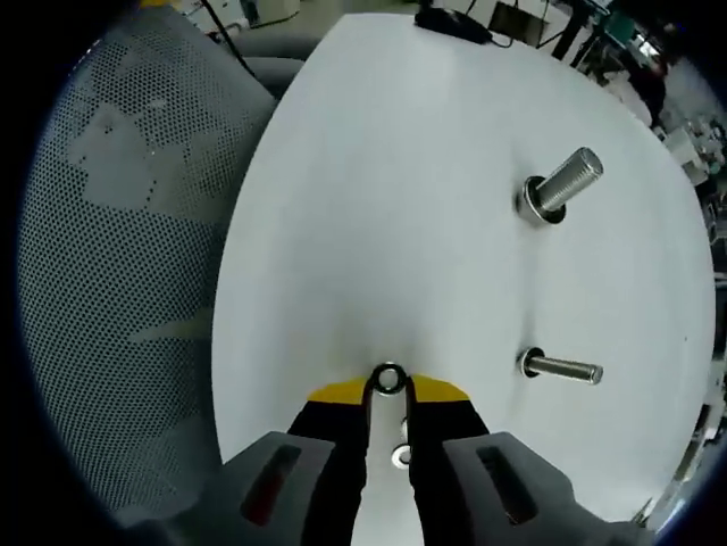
The z-distance from the camera to the thin threaded stud seen at column 563, row 367 is 85 mm.
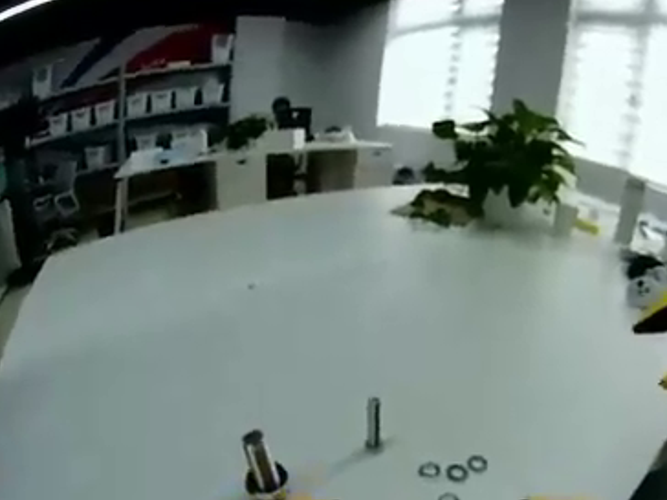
The z-distance from the camera to the potted plant seen at column 502, row 160 is 863 mm.
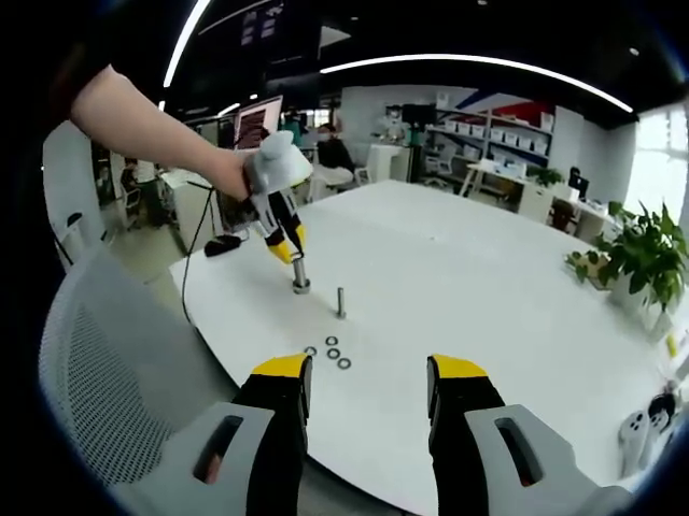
The z-distance from the camera to the thick threaded stud seen at column 300, row 274 is 402 mm.
